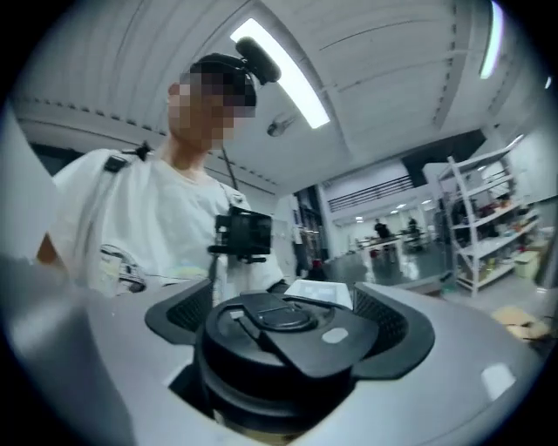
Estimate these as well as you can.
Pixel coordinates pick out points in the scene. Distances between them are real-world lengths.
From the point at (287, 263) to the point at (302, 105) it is two hundred twenty-six centimetres.
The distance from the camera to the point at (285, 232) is two hundred fifty centimetres.
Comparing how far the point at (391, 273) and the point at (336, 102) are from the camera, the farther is the point at (391, 273).
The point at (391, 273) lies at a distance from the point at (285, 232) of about two hundred fifty-one centimetres.
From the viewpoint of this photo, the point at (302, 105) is ninety-five centimetres away.
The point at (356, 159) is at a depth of two hundred thirteen centimetres.
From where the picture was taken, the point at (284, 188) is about three hundred seven centimetres away.
